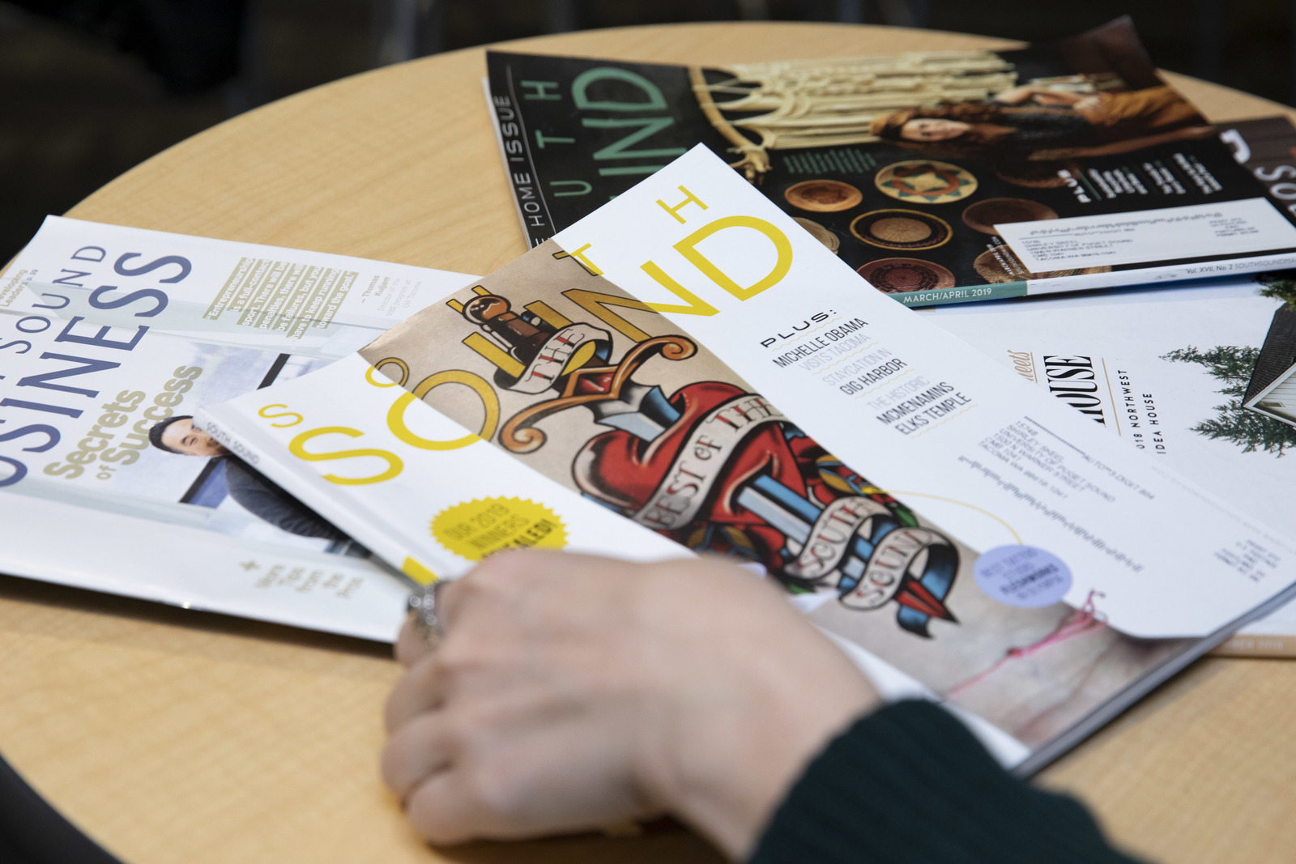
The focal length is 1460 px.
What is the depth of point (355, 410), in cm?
46.9
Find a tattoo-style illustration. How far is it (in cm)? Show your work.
Position in the image: (701, 455)
Endpoints: (453, 304), (956, 621)
Size in pixels = sqrt((956 - 453)^2 + (621 - 304)^2) = 595 px
Real size: about 18.7 cm
Depth = focal length * real size / size in pixels = 1460 * 18.7 / 595 = 45.9 cm
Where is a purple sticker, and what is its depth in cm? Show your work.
Position in the image: (1021, 576)
Endpoints: (972, 569), (1069, 583)
Size in pixels = sqrt((1069 - 972)^2 + (583 - 569)^2) = 98 px
Real size: about 2.9 cm
Depth = focal length * real size / size in pixels = 1460 * 2.9 / 98 = 43.2 cm
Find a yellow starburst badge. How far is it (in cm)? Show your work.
Position in the image: (498, 526)
Endpoints: (431, 527), (565, 527)
Size in pixels = 565 - 431 = 134 px
Real size: about 4.0 cm
Depth = focal length * real size / size in pixels = 1460 * 4.0 / 134 = 43.6 cm
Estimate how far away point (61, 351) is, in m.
0.51
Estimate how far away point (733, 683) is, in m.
0.36
